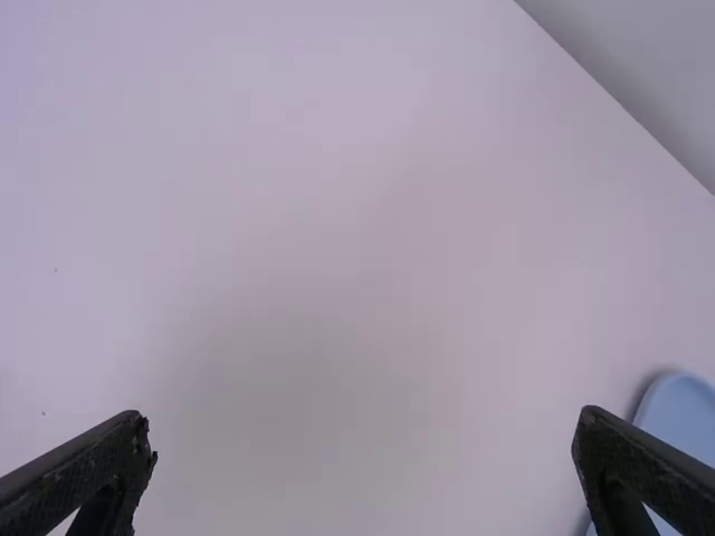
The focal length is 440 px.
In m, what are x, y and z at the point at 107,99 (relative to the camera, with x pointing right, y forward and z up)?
(-0.122, 0.212, 0.085)

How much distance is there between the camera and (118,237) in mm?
207

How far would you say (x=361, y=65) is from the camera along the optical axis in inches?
10.09

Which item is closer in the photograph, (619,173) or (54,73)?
(54,73)

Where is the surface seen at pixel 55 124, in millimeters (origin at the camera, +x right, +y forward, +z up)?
(-143, 204, 70)

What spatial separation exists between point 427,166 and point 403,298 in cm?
8.1

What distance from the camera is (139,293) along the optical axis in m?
0.207

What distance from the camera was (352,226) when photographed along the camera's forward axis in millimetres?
244

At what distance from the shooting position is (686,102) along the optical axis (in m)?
0.312

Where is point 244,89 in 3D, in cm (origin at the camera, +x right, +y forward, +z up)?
(-6.1, 23.3, 9.8)

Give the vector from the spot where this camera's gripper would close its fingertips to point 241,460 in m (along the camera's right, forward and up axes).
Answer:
(-0.058, 0.118, -0.057)

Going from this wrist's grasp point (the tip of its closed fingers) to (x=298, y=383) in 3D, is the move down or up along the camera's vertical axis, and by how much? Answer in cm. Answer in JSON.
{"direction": "down", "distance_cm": 2.2}

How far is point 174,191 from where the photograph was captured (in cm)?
21.7

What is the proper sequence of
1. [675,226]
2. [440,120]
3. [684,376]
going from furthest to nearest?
[675,226]
[684,376]
[440,120]

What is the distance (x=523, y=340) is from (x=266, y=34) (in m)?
0.233

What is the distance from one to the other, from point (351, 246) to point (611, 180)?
0.658 feet

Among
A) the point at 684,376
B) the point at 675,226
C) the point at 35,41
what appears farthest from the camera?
the point at 675,226

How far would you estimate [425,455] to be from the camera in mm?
242

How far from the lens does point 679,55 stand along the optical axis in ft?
0.950

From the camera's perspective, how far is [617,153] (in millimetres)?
312

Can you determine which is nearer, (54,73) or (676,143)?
(54,73)

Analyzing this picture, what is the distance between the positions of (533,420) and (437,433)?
0.066 meters

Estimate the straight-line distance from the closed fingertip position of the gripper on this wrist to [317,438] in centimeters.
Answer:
14.2

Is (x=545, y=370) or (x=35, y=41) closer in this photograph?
(x=35, y=41)

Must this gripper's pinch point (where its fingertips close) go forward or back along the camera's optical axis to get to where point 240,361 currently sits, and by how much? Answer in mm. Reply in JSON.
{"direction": "forward", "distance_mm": 123}

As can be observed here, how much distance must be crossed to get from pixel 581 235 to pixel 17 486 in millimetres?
310

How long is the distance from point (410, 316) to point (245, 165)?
4.79 inches
